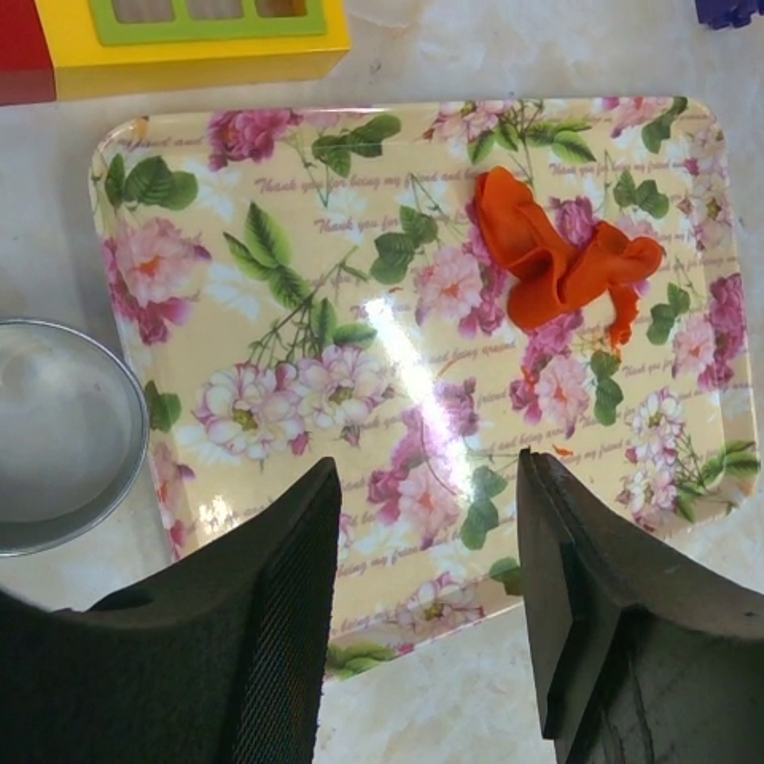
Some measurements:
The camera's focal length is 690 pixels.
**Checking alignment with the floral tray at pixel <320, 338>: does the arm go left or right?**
left

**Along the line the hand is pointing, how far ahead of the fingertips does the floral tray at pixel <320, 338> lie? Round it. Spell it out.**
four inches

